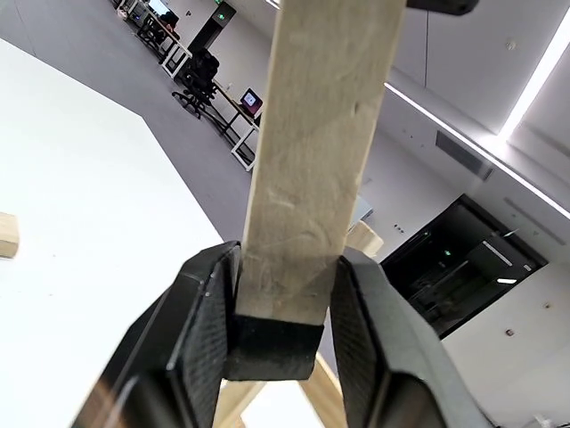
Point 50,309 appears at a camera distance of 21.8 centimeters.
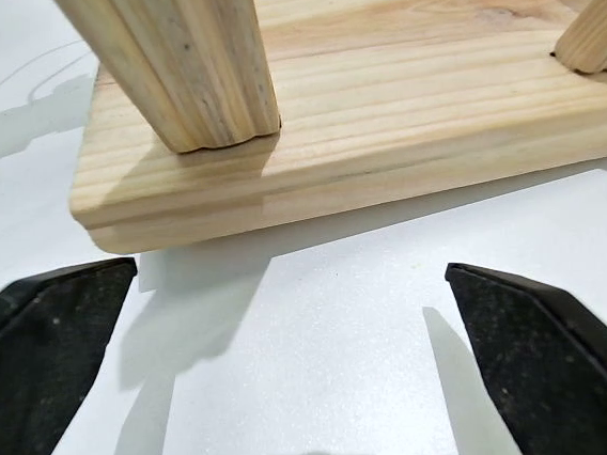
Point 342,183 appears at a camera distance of 11.8 centimeters.
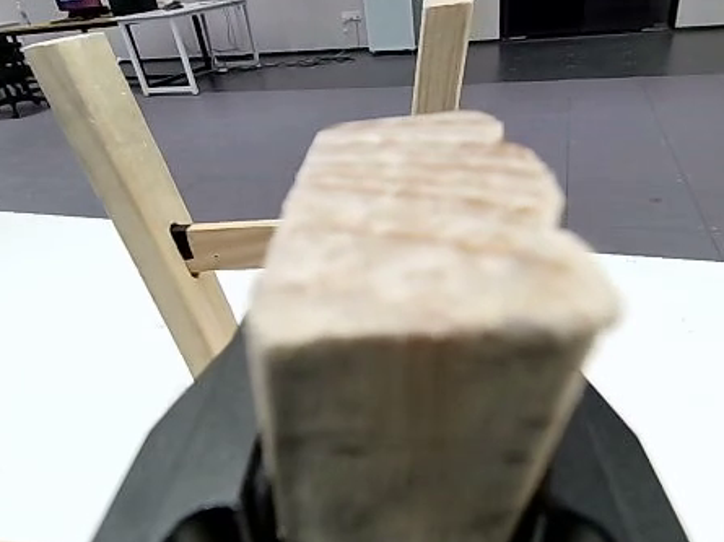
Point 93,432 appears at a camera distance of 31.2 centimeters.
